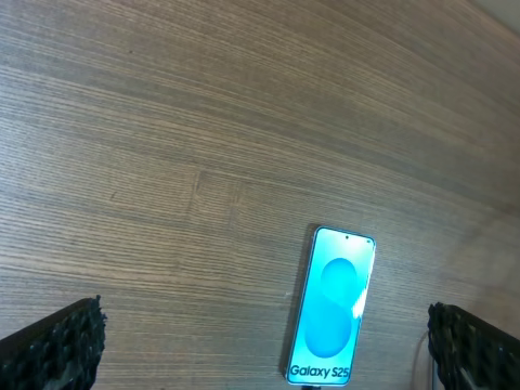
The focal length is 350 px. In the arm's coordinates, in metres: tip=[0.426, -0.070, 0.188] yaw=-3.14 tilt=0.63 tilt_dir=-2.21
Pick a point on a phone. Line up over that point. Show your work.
Phone: pixel (341, 255)
Going straight down, the gripper lands at: (171, 245)
Error right in the image ≈ 0.159 m
Error up in the image ≈ -0.013 m
Image right, in the arm's axes = (cos(yaw), sin(yaw)) = (cos(-3.14), sin(-3.14)) = (-1.000, -0.002)
Image up, in the arm's axes = (-sin(yaw), cos(yaw)) = (0.002, -1.000)
Move = error right × image right + error up × image up = 0.159 × (-1.000, -0.002) + (-0.013) × (0.002, -1.000) = (-0.159, 0.013) m
Goal = tip + move = (0.426, -0.070) + (-0.159, 0.013) = (0.267, -0.057) m
Distance to move = √((-0.159)² + 0.013²) = 0.160 m
Already lined up (within 0.02 m)? 0.160 ≥ 0.02, so no
